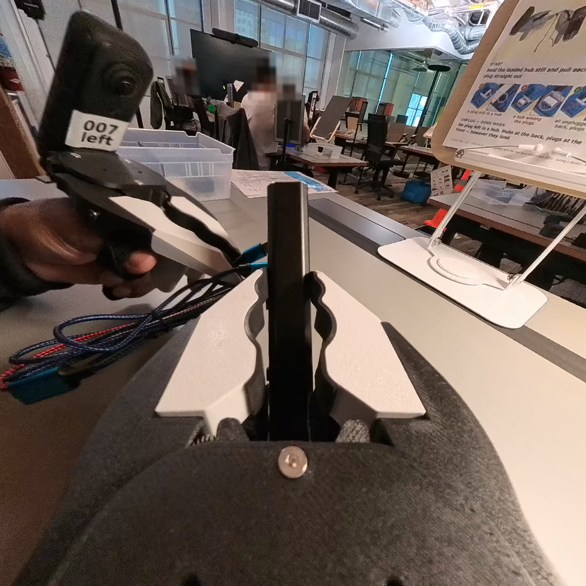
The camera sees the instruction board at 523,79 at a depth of 33 cm.
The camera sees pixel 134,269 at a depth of 18 cm.
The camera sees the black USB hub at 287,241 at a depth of 14 cm.
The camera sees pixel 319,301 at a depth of 11 cm.
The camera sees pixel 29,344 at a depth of 21 cm.
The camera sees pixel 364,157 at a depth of 388 cm.
